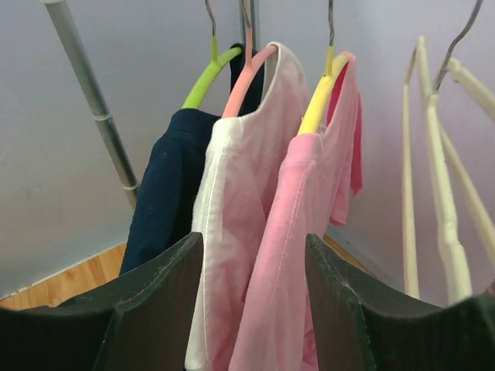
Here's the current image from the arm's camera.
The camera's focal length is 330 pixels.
Would you say the pink t-shirt at 274,367 is farther from the viewer than the metal hook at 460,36, or closer to the viewer?
Closer
In the camera image, is the shirt at 246,152 up or down from the metal hook?
Down
Which vertical direction in the frame gets the shirt at 246,152 over to the pink t-shirt at 274,367?
Down
Hey, if someone wanted to slide the metal hook so it lines up with the gripper, would they push it right or left in the photo?
Left
Quick check: is the end effector to the left of the pink t-shirt at 274,367?
Yes
Which side of the image would the shirt at 246,152 move toward on its way to the metal hook, the left or the right?
Right
